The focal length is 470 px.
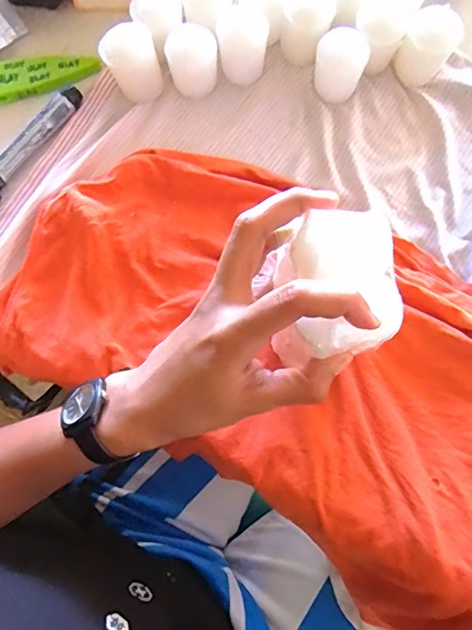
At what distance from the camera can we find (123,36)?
0.34m

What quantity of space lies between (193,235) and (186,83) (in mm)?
122

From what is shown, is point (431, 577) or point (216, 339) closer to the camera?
point (216, 339)

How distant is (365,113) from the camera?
1.238 feet

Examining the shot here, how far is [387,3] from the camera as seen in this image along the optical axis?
36.1 centimetres

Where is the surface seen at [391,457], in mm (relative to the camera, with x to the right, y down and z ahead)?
(102, 94, 308)

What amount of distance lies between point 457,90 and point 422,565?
35.0cm

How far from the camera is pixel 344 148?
14.42 inches

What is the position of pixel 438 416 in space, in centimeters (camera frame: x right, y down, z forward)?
(13.5, 6.7, 31.2)

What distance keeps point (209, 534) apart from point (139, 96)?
41.1 cm

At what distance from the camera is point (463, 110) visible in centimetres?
37.3

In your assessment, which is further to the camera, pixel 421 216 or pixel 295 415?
pixel 421 216

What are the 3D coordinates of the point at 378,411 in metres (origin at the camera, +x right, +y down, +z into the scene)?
(0.095, 0.065, 0.315)

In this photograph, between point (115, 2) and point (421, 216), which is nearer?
point (421, 216)

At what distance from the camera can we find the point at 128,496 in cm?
43.9

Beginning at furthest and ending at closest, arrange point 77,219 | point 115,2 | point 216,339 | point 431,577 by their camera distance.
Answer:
point 115,2 > point 77,219 > point 431,577 > point 216,339

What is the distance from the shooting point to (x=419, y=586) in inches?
11.75

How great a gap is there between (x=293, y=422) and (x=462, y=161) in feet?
0.80

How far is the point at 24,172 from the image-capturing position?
363mm

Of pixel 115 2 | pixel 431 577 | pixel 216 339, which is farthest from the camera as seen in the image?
pixel 115 2

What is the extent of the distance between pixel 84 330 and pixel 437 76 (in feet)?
1.11

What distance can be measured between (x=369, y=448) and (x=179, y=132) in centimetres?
27.6

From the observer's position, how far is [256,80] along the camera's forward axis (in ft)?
1.27
